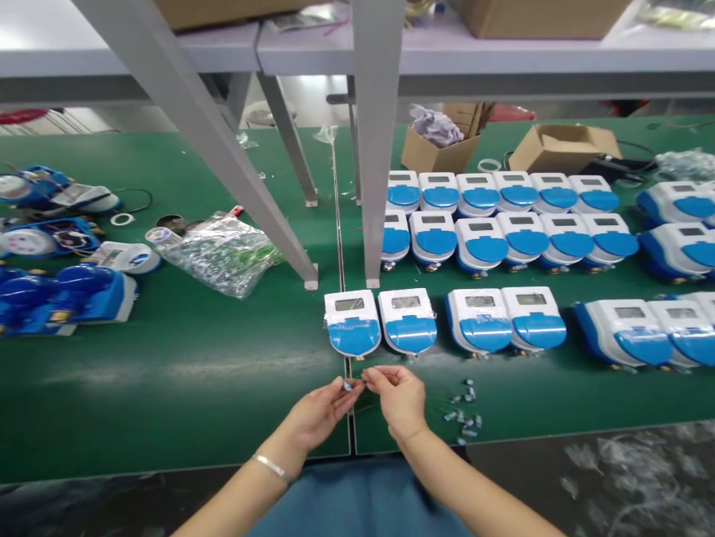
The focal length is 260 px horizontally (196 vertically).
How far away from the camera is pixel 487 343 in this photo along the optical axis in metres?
0.41

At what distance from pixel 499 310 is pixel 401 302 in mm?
173

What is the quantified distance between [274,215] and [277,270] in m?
0.32

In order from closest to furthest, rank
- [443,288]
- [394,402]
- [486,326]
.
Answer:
1. [394,402]
2. [486,326]
3. [443,288]

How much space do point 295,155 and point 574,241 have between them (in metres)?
0.64

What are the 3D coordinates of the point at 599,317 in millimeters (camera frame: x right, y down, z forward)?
(436, 118, 440)

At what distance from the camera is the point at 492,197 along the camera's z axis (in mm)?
605

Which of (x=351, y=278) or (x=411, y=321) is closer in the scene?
(x=411, y=321)

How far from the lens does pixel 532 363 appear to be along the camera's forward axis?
19.03 inches

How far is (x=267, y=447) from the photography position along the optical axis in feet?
1.03

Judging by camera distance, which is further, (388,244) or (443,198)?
(443,198)

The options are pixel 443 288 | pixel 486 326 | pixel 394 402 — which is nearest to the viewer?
pixel 394 402

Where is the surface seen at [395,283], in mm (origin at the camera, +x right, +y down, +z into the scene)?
(87, 47, 596)

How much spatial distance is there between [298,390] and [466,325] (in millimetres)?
348

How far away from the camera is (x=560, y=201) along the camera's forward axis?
1.926 feet

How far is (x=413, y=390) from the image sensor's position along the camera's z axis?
34.9cm

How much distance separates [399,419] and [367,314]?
20.1cm

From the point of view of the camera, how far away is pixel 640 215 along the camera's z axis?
0.69m

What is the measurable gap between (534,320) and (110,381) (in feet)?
2.61

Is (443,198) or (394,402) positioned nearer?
(394,402)

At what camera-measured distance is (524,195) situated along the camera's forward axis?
605 millimetres

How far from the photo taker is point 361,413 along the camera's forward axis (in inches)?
19.54

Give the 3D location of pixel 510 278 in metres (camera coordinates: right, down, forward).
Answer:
(0.360, 0.030, 0.591)
